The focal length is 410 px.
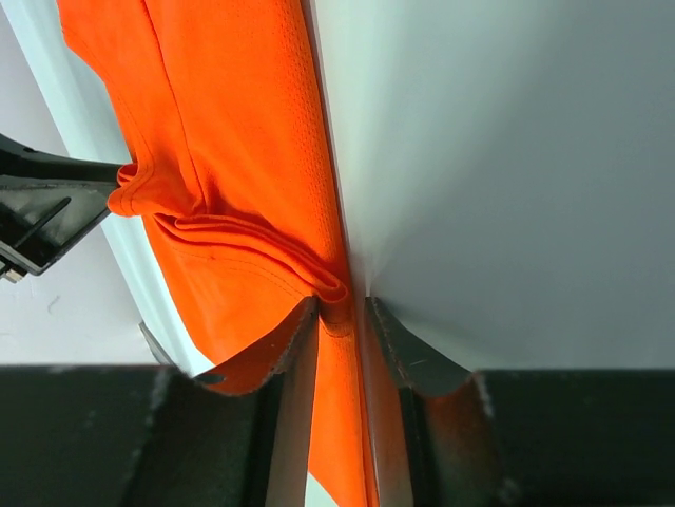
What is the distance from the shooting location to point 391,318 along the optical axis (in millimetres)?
134

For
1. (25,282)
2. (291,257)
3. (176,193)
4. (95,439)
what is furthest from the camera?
(25,282)

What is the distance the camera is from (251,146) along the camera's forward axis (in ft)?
0.566

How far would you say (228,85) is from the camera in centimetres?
16.5

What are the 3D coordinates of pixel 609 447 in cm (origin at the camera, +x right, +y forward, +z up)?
(2.5, 3.5, -1.7)

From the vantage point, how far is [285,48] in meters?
0.136

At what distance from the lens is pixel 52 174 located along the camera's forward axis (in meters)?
0.282

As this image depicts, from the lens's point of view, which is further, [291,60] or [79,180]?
[79,180]

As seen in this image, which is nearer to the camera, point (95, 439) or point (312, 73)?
point (95, 439)

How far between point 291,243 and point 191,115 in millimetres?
82

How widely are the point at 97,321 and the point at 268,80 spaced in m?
0.812

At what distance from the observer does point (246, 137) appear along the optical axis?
173mm

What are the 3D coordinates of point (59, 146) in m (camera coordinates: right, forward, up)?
(-0.434, 0.640, 0.172)

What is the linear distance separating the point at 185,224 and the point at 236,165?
0.064 metres

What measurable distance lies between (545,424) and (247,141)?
161mm

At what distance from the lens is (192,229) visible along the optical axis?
232mm

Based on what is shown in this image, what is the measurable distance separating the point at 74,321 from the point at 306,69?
81.9 cm

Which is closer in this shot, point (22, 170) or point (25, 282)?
point (22, 170)

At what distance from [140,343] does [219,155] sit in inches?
31.66

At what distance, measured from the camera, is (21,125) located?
602mm

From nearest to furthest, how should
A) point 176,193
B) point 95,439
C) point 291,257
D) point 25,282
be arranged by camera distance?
point 95,439
point 291,257
point 176,193
point 25,282

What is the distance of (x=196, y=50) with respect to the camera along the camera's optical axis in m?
0.167

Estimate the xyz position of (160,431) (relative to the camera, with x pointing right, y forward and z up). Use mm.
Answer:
(-16, 38, -17)
